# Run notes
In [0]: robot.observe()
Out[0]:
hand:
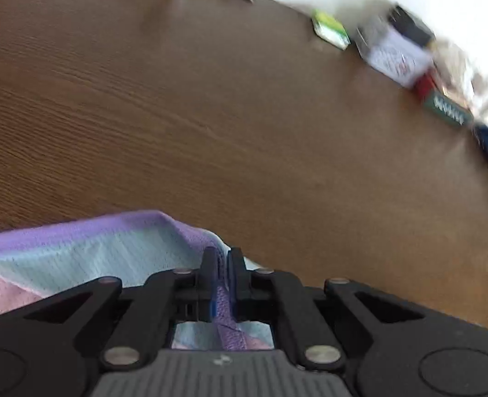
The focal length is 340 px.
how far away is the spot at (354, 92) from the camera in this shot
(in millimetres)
375

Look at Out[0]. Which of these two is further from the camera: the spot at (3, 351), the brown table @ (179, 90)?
brown table @ (179, 90)

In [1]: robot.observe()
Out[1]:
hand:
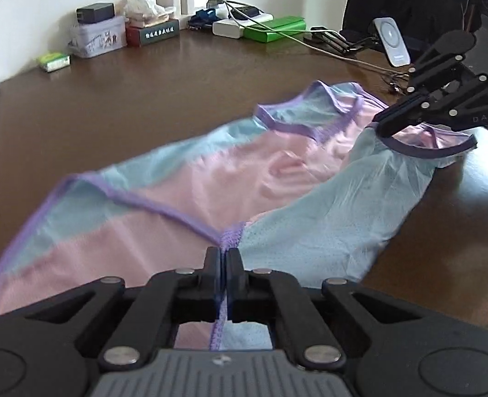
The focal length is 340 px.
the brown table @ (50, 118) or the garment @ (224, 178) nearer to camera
garment

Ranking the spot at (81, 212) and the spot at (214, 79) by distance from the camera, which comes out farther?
spot at (214, 79)

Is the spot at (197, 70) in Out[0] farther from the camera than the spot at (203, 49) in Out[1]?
no

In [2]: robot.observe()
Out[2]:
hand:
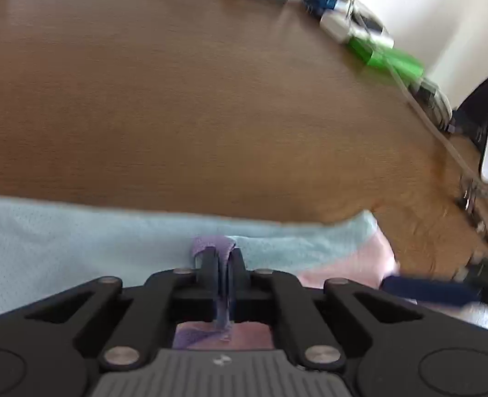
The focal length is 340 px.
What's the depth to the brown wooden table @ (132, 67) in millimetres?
266

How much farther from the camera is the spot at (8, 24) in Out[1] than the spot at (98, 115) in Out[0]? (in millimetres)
264

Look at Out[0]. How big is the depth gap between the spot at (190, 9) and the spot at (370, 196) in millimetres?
61

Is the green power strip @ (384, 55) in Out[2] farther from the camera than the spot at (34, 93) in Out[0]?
yes

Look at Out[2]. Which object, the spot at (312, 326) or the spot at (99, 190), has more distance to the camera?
spot at (99, 190)

